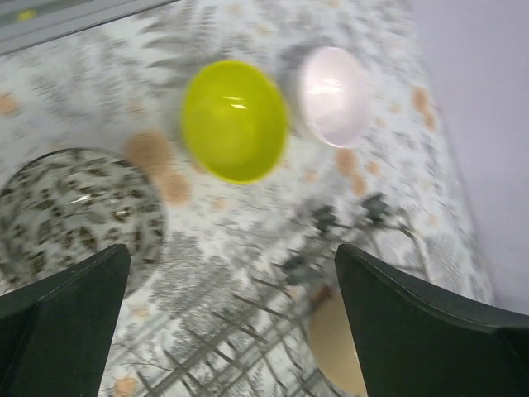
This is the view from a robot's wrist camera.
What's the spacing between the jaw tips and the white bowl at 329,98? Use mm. It's 341 mm.
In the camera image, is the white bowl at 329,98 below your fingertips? No.
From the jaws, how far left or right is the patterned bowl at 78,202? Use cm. Best guess: 13 cm to the left.
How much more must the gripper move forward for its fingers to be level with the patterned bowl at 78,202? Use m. Around 0.11 m forward.
